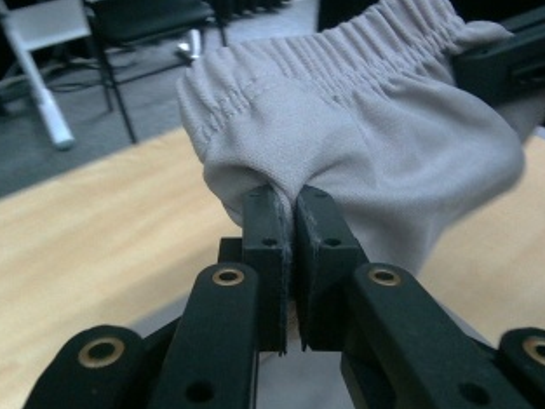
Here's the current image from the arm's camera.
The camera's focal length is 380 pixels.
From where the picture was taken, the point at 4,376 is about 26.0 centimetres away.
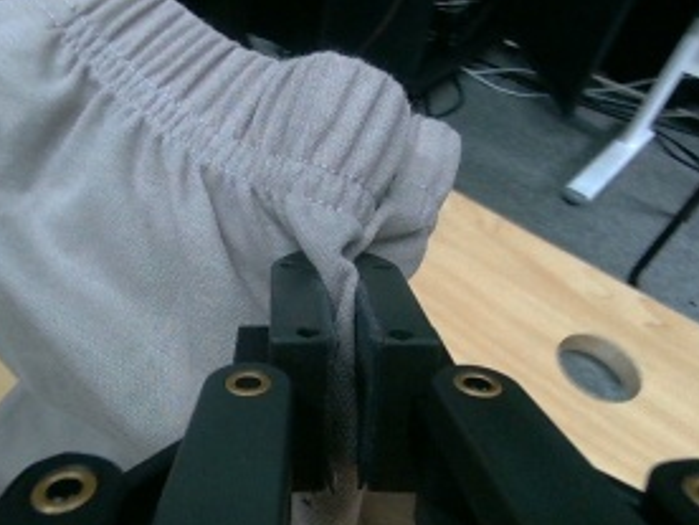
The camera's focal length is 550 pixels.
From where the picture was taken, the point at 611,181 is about 168.3 centimetres away.
